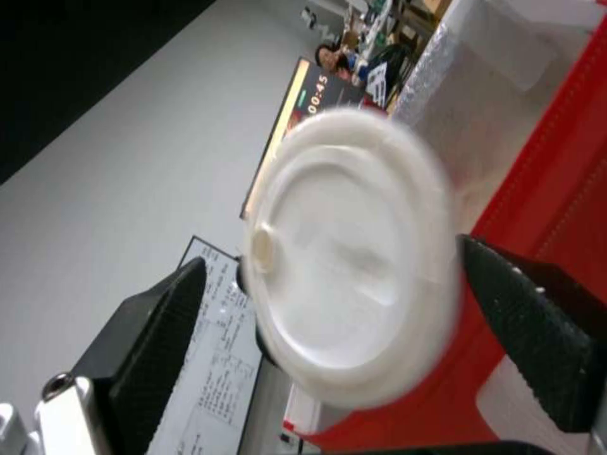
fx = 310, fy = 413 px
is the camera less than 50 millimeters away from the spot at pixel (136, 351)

No.

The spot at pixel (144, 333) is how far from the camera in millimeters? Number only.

80

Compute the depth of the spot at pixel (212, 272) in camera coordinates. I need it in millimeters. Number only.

2544

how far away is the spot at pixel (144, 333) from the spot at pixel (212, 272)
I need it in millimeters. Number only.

2573

